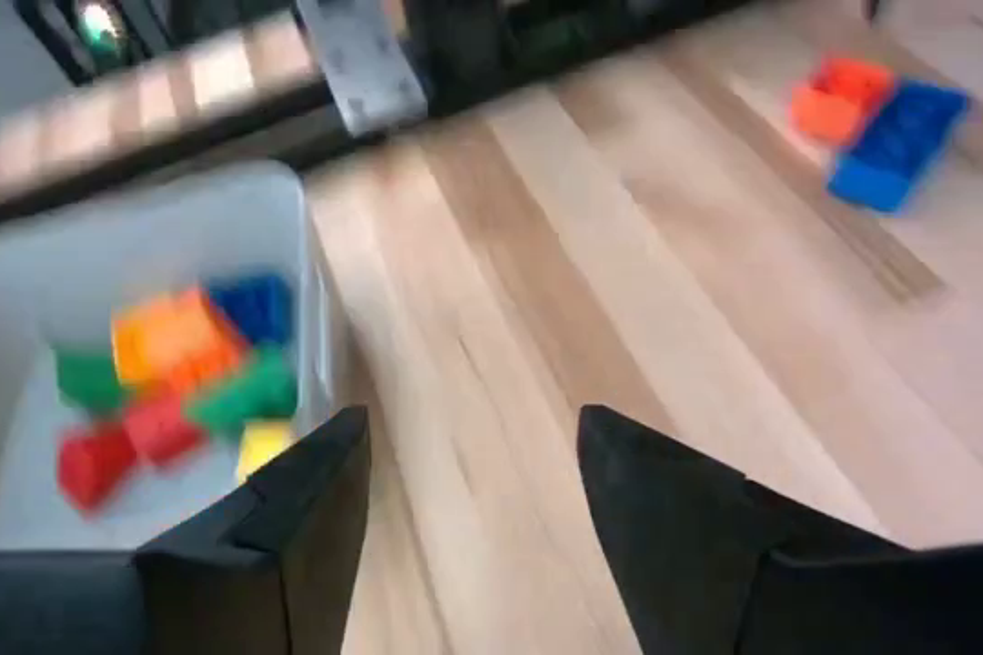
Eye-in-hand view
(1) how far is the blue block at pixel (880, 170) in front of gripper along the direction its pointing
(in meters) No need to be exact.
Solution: 0.17 meters.
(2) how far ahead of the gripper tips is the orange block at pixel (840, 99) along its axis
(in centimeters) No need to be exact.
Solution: 21 centimeters.
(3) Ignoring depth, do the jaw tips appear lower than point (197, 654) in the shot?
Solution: No.
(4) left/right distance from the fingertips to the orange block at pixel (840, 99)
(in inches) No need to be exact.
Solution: Right: 8 inches.
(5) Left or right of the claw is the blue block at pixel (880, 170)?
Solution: Right.
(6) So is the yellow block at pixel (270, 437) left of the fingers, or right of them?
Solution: Left.
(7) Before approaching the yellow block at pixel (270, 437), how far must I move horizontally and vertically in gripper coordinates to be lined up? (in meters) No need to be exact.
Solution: Left: 0.06 meters, down: 0.04 meters.
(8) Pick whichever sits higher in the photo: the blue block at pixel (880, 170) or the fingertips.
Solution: The blue block at pixel (880, 170).
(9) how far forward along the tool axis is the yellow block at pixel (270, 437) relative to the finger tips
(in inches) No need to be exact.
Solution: 3 inches.
